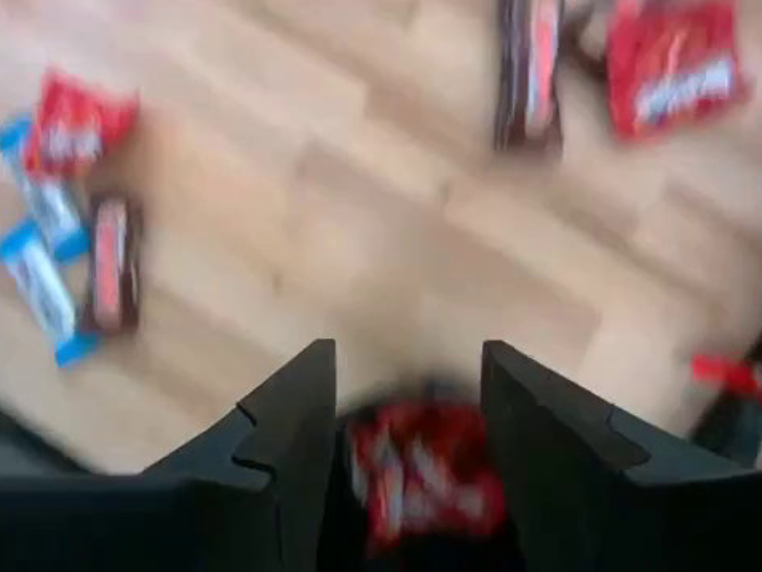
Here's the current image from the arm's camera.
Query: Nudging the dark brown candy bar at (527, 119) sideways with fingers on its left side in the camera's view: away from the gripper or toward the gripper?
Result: Away from the gripper
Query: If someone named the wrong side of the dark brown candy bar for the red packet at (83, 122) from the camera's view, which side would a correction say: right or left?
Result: Left
